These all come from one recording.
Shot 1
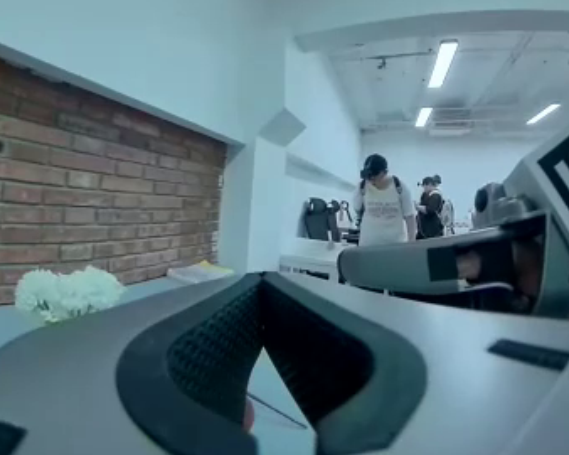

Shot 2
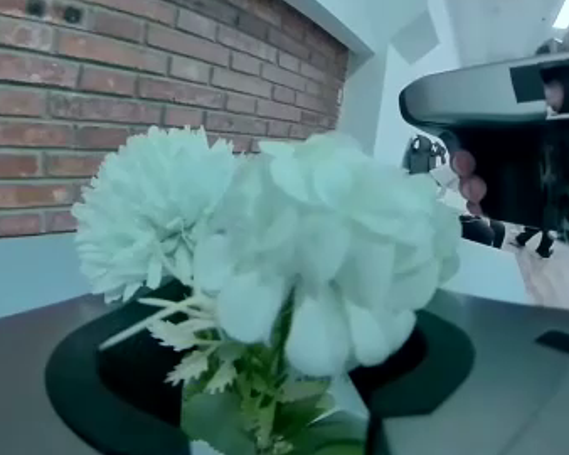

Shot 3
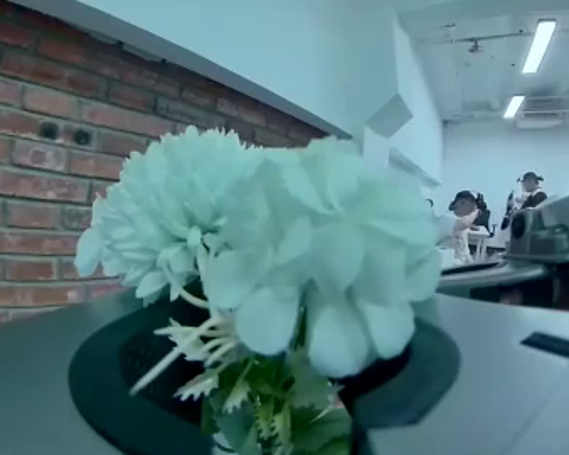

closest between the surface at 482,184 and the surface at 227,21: the surface at 227,21
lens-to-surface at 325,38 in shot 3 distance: 84.9 centimetres
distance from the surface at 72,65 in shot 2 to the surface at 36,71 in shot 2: 7.2 centimetres
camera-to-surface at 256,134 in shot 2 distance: 75.3 centimetres
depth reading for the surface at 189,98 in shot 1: 87.3 centimetres
